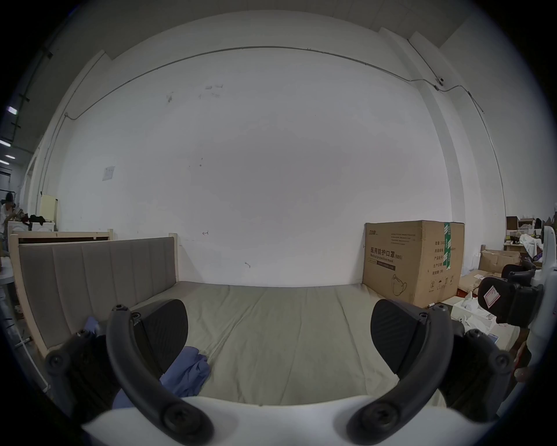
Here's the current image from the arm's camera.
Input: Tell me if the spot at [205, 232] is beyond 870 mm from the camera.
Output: Yes.
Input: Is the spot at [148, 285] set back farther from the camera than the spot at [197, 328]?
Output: Yes.
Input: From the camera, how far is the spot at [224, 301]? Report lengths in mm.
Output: 855 mm.
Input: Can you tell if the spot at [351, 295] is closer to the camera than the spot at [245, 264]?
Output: Yes.
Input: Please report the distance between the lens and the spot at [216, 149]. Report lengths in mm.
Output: 1198 mm.
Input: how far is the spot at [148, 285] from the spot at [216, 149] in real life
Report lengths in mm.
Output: 1107 mm.
